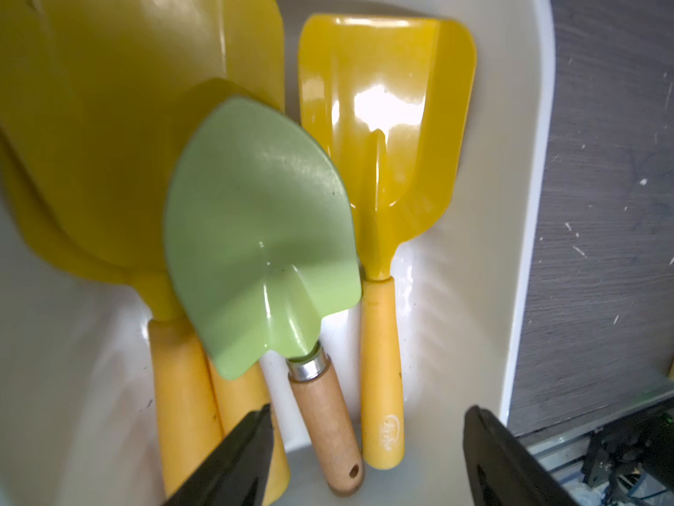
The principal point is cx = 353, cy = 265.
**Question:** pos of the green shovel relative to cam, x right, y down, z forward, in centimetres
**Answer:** (-3.6, -0.9, 10.8)

